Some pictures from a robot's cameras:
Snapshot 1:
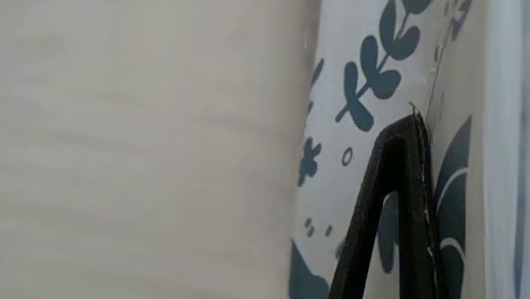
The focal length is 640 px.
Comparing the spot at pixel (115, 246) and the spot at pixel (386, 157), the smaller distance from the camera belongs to the spot at pixel (386, 157).
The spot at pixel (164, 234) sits 24.4 cm from the camera.
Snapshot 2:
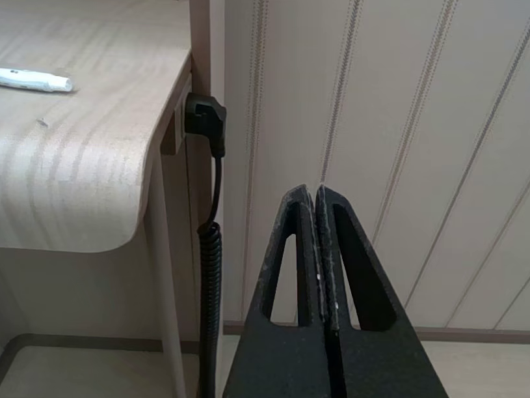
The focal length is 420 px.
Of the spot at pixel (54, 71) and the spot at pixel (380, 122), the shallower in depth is the spot at pixel (54, 71).
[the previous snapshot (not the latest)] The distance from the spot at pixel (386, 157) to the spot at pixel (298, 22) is 18.2 cm.
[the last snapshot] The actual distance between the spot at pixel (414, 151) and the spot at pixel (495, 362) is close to 57.6 cm.
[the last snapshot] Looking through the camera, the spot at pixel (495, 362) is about 89.3 cm away.
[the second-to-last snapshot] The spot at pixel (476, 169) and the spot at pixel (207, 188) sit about 18.1 cm from each other.
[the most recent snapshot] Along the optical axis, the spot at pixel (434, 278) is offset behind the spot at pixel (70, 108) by 52.1 cm.
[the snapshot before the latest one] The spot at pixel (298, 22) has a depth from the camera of 28.3 cm.
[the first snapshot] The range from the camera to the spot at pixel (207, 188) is 25.0 cm.
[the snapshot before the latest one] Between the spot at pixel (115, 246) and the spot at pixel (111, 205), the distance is 1.5 cm.
